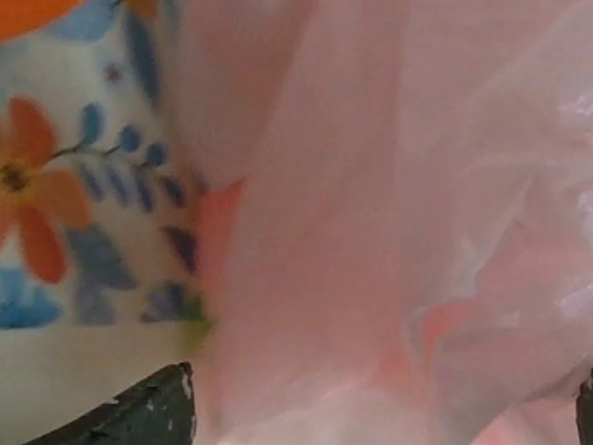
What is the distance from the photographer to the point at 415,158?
15.2cm

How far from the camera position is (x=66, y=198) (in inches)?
6.78

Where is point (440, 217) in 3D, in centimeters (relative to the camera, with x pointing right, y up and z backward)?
(2.9, 0.1, -14.8)

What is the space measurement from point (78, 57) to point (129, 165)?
28 millimetres

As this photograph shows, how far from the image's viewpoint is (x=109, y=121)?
192mm

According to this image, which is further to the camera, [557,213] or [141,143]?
[141,143]

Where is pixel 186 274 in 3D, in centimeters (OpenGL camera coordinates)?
(-3.0, -1.5, -20.9)

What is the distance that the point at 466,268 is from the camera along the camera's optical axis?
5.68 inches

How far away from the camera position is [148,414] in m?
0.124

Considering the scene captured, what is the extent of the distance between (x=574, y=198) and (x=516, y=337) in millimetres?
30

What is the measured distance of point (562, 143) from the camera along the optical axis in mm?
140

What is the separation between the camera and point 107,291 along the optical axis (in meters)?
0.179

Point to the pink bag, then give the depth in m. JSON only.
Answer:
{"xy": [550, 136], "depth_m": 0.140}

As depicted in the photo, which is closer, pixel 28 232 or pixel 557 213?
pixel 557 213

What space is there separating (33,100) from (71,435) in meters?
0.087

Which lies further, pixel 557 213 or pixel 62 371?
pixel 62 371

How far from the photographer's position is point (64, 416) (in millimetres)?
158

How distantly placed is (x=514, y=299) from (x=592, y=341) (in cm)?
1.8
